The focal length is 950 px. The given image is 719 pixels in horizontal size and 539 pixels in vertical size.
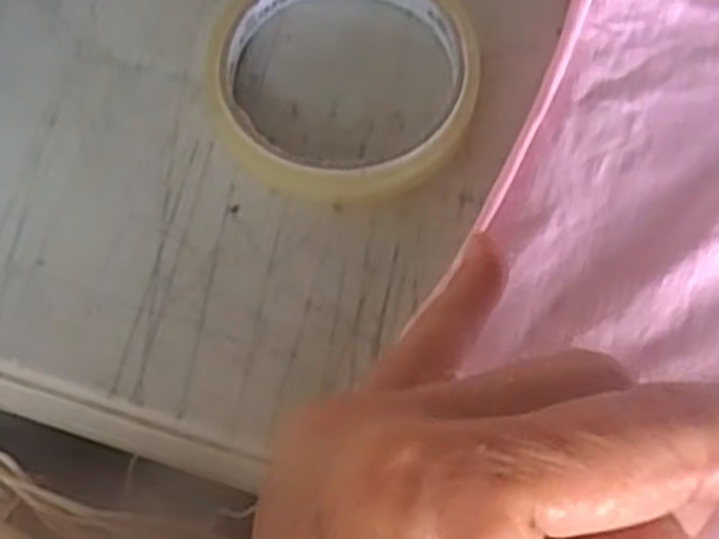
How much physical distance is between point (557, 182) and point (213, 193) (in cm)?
10.7

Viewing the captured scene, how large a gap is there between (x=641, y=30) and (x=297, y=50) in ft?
0.381

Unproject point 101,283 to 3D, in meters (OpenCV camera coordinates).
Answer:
(-0.078, 0.004, 0.287)

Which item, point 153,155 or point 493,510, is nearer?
point 493,510

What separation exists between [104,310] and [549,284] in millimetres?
133

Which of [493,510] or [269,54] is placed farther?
[269,54]

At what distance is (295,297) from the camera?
28.5 cm

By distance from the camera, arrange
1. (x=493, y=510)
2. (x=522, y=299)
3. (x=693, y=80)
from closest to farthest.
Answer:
(x=493, y=510) → (x=522, y=299) → (x=693, y=80)

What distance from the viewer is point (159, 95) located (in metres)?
0.315

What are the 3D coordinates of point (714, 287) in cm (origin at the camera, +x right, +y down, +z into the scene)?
(10.6, 0.5, 28.2)

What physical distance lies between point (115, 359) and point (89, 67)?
105mm

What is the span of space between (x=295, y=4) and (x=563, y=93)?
9.8 cm

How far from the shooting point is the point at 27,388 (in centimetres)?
28.1

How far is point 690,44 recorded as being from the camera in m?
0.317

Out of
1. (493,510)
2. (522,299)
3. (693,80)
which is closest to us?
(493,510)

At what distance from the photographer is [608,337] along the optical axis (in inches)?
10.81

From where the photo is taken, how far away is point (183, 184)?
30.0 centimetres

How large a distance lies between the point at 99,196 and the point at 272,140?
5.7cm

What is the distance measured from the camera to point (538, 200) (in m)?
0.289

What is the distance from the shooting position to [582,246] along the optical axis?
0.938 feet

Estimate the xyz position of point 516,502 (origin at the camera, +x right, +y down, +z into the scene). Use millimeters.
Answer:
(22, 33, 134)

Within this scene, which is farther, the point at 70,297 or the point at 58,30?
the point at 58,30

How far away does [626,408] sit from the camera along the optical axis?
14.1cm
